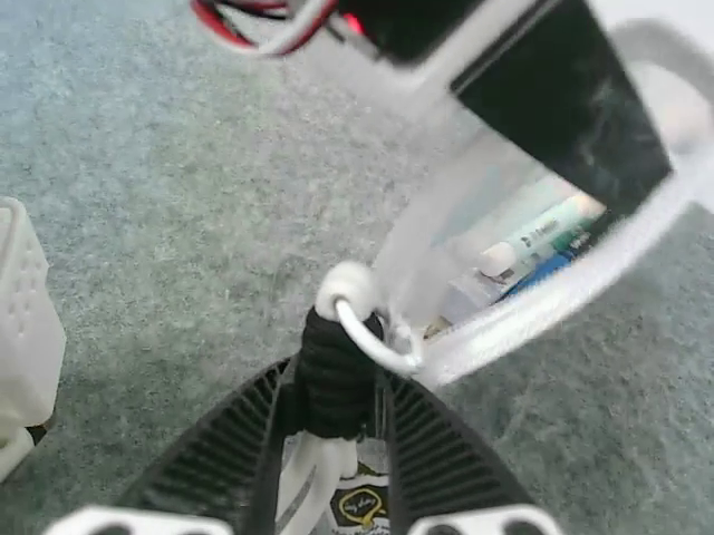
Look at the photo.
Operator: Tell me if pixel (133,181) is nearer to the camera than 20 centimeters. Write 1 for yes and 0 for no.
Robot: 0
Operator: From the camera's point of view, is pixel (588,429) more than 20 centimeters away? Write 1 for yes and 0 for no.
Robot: 1
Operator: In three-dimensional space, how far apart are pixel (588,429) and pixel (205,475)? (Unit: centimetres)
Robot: 23 centimeters
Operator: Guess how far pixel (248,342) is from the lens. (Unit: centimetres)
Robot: 25 centimeters
